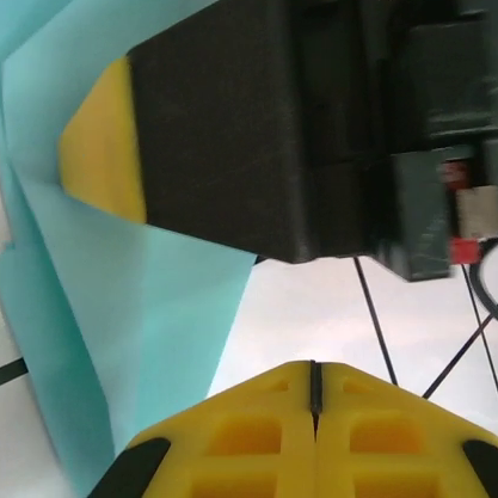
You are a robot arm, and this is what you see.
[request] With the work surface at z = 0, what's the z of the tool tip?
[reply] The drop is 6.5 centimeters.
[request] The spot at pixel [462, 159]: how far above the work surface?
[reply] Its height is 9.7 centimeters.
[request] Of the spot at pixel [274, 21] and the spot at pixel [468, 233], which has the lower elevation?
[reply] It's the spot at pixel [274, 21].
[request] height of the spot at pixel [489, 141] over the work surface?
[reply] It's 10.3 centimeters up.
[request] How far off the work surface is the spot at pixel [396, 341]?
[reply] Its height is 0.0 centimeters.
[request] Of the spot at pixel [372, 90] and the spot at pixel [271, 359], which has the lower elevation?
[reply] The spot at pixel [271, 359] is lower.
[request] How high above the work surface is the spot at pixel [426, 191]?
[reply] Its height is 9.2 centimeters.
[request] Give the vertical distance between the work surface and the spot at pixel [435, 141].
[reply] It's 9.6 centimeters up.
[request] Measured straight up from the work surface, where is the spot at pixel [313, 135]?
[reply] It's 6.9 centimeters up.
